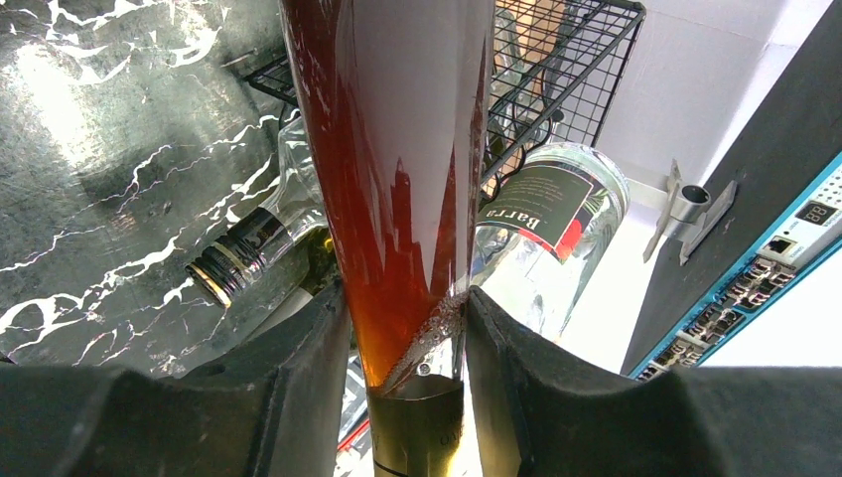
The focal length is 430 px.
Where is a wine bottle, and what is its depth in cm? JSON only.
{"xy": [548, 224], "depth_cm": 27.0}
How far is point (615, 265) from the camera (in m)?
0.685
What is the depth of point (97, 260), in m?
0.216
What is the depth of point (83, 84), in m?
0.175
